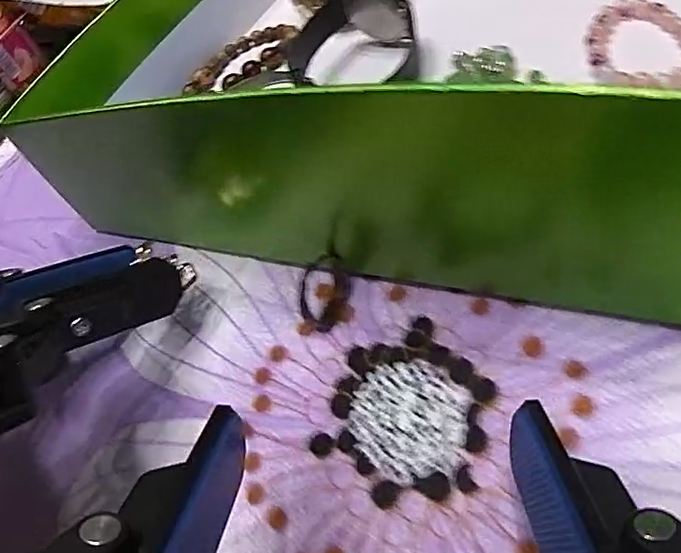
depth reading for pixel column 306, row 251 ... 181 mm
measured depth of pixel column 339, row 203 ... 150 mm
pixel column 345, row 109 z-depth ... 117 mm
